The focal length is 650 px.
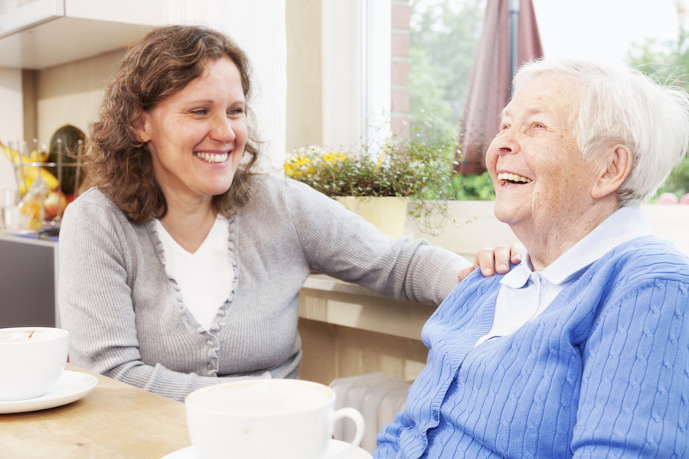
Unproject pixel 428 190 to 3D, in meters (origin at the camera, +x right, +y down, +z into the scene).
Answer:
(0.23, -0.11, 1.78)

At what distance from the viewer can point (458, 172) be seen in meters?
1.92

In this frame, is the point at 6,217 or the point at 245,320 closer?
the point at 245,320

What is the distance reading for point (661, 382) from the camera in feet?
2.19

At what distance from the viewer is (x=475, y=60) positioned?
77.9 inches

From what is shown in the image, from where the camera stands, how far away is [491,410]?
2.75 feet

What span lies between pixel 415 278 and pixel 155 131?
0.69 metres

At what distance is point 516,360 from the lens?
32.8 inches

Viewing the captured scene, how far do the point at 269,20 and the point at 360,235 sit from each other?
836 mm

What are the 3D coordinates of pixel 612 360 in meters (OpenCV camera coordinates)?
(0.29, 0.14, 0.70)

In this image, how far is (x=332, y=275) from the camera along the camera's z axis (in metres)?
1.63

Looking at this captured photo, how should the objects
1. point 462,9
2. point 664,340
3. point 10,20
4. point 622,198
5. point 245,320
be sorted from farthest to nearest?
point 10,20
point 462,9
point 245,320
point 622,198
point 664,340

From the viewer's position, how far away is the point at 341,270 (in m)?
1.58

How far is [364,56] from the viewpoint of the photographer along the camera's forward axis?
7.63ft

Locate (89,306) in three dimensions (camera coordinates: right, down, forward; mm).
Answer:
(-503, 152, 1294)

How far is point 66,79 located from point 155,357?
2.14 metres

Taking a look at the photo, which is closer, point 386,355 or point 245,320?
point 245,320

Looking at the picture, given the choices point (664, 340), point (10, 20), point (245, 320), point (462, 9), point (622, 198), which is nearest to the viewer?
point (664, 340)

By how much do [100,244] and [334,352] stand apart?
1.03 m

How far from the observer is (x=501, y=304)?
99 cm

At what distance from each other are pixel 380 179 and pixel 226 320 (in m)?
0.60

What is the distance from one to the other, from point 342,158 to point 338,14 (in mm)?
739
